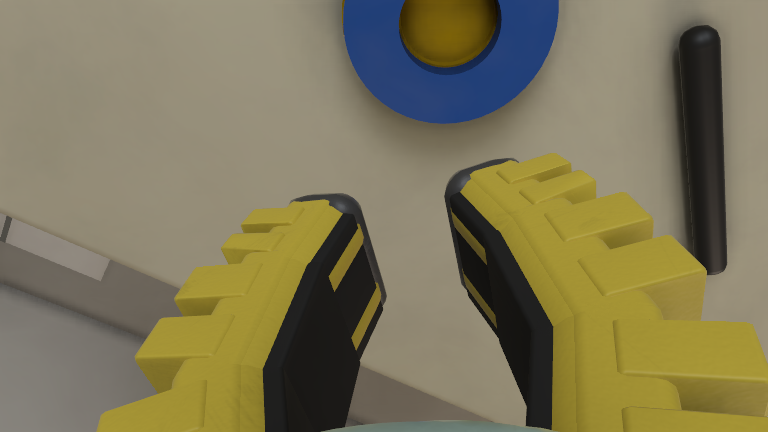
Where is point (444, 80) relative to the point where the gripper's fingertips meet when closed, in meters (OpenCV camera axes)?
(0.023, -0.078, 0.148)

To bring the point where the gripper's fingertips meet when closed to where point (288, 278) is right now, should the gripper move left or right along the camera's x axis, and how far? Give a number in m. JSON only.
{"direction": "left", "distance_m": 0.024}

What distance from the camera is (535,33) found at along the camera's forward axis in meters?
0.253

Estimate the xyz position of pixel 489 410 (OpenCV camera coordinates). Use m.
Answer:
(0.091, 0.167, 0.460)

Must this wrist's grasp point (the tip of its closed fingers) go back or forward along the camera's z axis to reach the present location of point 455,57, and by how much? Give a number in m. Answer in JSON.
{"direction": "forward", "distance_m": 0.158}

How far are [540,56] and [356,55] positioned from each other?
0.291ft

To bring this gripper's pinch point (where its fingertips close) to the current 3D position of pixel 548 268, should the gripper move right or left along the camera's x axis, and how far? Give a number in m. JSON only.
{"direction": "right", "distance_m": 0.019}

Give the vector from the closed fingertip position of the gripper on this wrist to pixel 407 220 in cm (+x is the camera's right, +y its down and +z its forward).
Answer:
(0.9, -0.7, 23.1)

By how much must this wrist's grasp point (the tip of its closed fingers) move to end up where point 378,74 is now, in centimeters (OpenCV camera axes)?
(-0.9, -8.0, 14.7)

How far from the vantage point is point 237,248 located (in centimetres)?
10.8

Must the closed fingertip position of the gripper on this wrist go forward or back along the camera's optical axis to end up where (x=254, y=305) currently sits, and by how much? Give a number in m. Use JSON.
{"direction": "back", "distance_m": 0.027}

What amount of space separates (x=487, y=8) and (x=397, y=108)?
0.065m

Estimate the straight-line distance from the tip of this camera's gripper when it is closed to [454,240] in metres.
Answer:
0.010

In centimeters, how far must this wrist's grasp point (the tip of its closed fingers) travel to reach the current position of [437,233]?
23.8

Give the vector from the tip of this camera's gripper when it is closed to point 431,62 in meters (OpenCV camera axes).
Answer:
(0.018, -0.089, 0.156)

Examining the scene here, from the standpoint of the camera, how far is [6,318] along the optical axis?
4.332 ft

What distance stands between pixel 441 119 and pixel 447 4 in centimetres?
5.6

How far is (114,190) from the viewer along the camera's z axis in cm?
33.8

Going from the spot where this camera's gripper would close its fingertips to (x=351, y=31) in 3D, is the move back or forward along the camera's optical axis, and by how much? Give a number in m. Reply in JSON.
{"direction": "forward", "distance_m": 0.135}

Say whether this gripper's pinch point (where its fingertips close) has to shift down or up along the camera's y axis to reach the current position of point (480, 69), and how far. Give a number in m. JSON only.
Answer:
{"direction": "up", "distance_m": 0.082}
